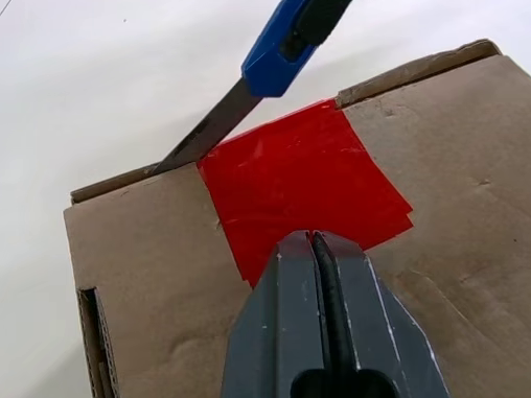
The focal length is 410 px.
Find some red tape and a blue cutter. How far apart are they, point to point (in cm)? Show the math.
Red tape: pixel (299, 172), depth ≈ 12.2 cm
Blue cutter: pixel (303, 20), depth ≈ 10.3 cm
Difference in the image plane ≈ 3.6 cm
Depth difference = 12.2 − 10.3 = 1.9 cm
Total distance = √(difference in the image plane² + depth difference²) = √(3.6² + 1.9²) = 4.1 cm
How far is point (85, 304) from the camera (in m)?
0.10
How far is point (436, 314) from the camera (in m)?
0.10
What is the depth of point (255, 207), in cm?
11.7
